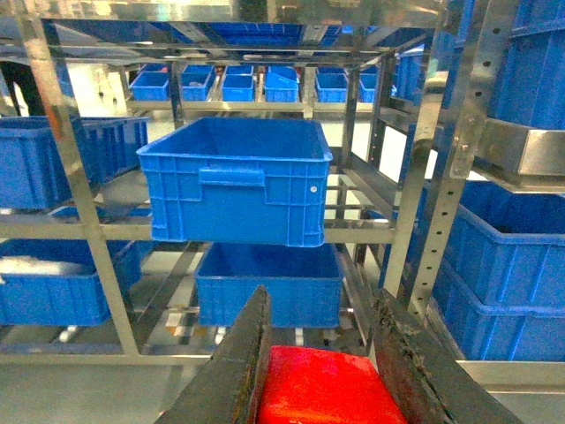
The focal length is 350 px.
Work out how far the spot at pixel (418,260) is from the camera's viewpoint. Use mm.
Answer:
The camera is 840mm from the spot at pixel (418,260).
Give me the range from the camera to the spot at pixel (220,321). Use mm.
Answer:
Roughly 1034mm.
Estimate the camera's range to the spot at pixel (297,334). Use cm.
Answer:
Maybe 103.0cm.
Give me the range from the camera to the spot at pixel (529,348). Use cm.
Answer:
Roughly 82.2cm.
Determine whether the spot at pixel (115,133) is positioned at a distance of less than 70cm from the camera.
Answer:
no
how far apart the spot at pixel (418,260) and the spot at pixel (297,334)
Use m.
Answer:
0.413m
